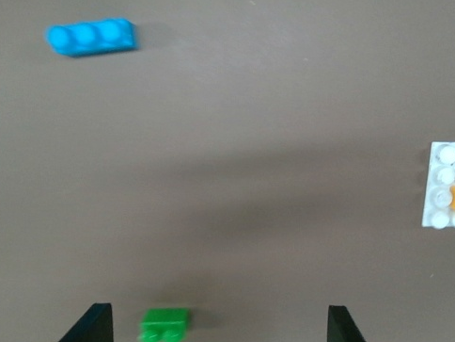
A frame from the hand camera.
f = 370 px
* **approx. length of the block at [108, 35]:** 10 cm
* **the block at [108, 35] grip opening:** 4 cm
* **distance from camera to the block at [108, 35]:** 44 cm
